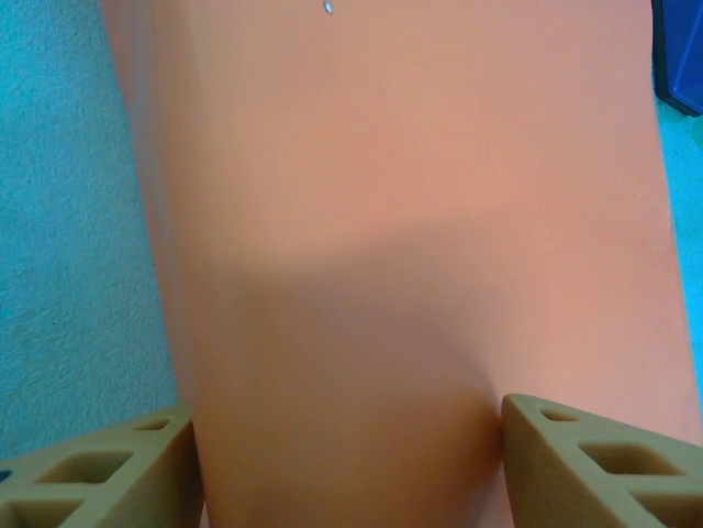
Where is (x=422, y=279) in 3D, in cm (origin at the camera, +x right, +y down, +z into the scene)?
(1.4, 0.4, 8.2)

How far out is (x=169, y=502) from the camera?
7.4 cm

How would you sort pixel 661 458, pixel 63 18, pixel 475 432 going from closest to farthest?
1. pixel 661 458
2. pixel 475 432
3. pixel 63 18

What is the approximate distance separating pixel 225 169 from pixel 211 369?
3.1 cm

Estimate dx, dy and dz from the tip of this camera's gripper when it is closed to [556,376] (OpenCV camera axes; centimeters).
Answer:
(5.0, -0.6, 0.9)

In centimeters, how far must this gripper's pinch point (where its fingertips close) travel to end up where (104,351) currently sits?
6.7

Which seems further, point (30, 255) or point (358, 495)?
point (30, 255)

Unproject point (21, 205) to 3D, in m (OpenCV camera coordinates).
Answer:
(-0.080, -0.014, 0.103)

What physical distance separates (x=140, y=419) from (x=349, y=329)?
1.79 inches

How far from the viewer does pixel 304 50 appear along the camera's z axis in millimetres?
73

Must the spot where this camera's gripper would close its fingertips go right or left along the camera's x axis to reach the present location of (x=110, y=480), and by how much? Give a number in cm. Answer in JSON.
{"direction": "left", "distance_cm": 3.6}

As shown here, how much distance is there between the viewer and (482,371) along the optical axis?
0.294 feet

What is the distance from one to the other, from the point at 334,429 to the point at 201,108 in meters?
0.056

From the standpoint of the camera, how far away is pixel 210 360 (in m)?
0.067

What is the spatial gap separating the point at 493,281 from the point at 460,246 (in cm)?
1.2

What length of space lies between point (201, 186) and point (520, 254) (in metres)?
0.071

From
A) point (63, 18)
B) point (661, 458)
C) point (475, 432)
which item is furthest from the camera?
point (63, 18)

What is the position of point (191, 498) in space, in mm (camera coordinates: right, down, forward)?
(-30, 46, 82)

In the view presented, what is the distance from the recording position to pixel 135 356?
0.376 feet

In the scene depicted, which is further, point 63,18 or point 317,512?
point 63,18

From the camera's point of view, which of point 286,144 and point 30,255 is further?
point 30,255

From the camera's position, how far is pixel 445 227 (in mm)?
86

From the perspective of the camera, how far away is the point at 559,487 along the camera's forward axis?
6.9 cm

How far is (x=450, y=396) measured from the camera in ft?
0.277

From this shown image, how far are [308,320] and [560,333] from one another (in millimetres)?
68

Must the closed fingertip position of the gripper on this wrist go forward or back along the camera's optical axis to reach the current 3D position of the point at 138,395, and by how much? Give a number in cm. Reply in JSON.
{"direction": "forward", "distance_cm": 2.0}

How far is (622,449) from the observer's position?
71 mm
